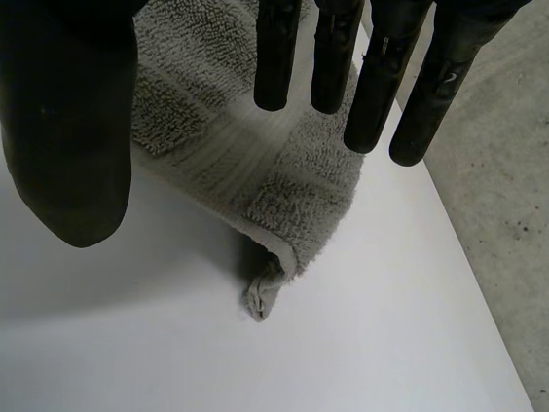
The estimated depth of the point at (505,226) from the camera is 497mm.
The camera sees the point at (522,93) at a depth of 493mm.
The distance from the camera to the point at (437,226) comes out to 484mm.
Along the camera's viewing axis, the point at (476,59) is 528mm out.
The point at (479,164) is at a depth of 520mm.
